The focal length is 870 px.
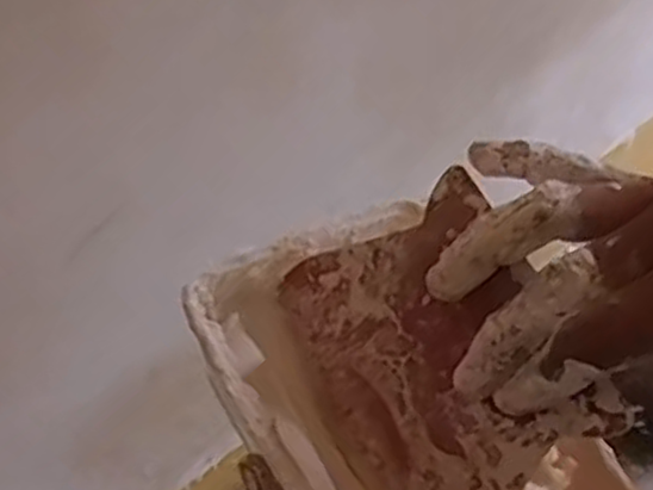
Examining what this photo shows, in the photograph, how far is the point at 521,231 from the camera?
0.283 meters

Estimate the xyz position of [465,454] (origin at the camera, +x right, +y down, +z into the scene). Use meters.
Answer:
(0.049, 0.074, 0.302)

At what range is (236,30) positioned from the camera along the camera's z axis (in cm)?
62.8

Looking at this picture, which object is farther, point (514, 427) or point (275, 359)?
point (275, 359)

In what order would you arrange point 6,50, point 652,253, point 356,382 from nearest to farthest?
1. point 652,253
2. point 356,382
3. point 6,50

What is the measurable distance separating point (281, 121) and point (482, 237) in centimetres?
43.7

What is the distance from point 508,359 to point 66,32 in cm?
41.6

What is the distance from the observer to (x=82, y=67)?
23.83 inches

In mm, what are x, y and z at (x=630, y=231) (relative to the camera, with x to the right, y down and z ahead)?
(95, -4, 268)

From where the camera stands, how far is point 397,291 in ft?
1.050

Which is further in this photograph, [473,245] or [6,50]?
[6,50]

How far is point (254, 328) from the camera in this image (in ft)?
1.144

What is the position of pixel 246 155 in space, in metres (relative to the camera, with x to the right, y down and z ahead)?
(-0.064, -0.072, 0.719)

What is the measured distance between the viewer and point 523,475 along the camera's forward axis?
0.956 feet

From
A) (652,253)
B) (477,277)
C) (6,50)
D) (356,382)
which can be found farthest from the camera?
(6,50)

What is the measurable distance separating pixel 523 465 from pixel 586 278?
70 mm

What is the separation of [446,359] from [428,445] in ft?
0.104

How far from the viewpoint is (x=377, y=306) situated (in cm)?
32.3

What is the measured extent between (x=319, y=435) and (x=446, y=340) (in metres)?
0.063

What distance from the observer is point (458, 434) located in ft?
0.998

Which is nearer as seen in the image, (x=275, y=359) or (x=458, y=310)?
(x=458, y=310)

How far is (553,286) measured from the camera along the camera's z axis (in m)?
0.272
